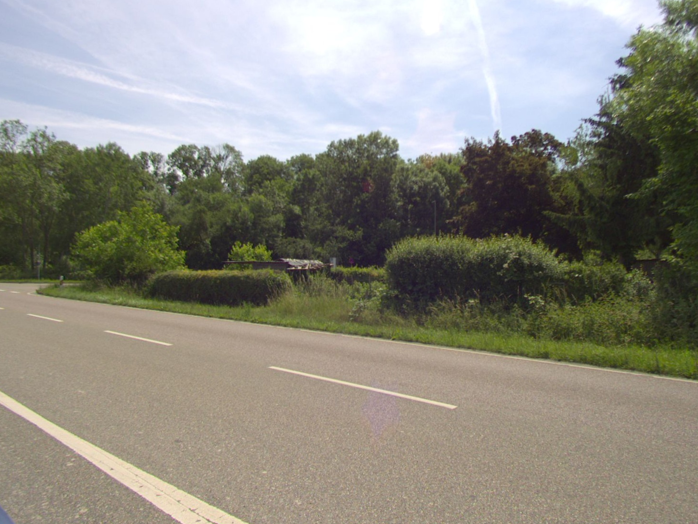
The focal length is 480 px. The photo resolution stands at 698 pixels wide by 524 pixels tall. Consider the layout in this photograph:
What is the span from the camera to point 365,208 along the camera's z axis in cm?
5711

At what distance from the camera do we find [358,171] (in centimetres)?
7224

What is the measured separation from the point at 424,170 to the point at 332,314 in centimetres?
4854

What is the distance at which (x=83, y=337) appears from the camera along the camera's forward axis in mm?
10143

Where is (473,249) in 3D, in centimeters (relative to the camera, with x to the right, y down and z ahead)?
(335, -34, 1277)

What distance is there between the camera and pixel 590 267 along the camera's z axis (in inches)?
428

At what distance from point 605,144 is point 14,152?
5518 cm

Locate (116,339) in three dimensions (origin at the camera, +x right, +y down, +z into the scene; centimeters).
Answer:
(-484, 156, 1000)

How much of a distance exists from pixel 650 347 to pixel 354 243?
48.3 m

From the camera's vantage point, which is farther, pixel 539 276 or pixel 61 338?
pixel 539 276

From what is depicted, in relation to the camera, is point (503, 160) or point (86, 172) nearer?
point (503, 160)

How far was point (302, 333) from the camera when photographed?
11160 mm

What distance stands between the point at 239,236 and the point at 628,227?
150ft

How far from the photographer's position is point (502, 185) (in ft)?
120

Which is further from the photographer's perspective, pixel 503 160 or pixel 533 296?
pixel 503 160

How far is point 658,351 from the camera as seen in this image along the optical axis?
7.64 m

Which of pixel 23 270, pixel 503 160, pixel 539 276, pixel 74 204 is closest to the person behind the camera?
pixel 539 276

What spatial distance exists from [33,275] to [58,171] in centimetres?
1067

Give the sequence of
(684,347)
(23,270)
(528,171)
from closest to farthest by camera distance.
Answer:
(684,347), (528,171), (23,270)

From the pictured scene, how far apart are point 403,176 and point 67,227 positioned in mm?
39408

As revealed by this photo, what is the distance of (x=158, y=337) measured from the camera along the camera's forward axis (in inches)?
406

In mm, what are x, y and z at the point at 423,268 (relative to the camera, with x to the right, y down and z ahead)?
(2058, 171, 13174)

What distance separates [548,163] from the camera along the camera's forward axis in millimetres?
33840
